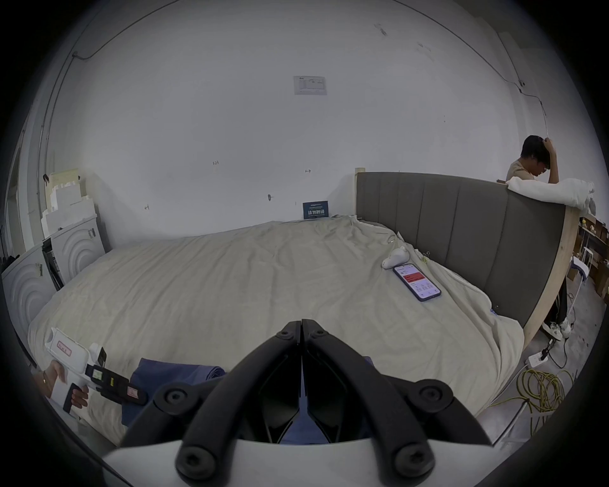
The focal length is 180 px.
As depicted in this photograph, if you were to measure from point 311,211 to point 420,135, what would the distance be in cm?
117.5

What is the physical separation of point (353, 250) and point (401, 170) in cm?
101.4

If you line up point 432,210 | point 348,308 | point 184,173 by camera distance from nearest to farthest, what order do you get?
1. point 348,308
2. point 432,210
3. point 184,173

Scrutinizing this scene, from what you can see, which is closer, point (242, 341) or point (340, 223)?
point (242, 341)

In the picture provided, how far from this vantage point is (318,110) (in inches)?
39.55

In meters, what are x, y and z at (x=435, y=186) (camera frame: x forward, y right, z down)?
(0.468, 0.426, -0.186)

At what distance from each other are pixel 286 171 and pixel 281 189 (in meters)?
0.130

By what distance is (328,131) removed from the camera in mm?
1068

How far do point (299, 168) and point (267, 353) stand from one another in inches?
47.26

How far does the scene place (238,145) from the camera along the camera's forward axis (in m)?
1.014

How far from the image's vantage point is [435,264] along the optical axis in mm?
462

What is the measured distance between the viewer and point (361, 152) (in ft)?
3.764

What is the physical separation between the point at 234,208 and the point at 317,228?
598 millimetres

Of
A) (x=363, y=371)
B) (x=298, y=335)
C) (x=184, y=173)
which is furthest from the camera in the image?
(x=184, y=173)

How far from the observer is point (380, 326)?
342 mm

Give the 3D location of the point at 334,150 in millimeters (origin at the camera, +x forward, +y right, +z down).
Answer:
(1121, 207, -642)

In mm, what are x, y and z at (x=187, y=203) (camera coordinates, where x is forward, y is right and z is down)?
(1083, -824, -284)

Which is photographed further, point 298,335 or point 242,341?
point 242,341

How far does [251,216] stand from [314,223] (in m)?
0.448

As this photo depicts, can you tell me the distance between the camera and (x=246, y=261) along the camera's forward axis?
0.662 m

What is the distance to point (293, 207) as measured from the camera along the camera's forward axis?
4.000 ft

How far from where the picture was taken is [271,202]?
3.885ft

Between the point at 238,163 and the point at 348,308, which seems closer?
the point at 348,308
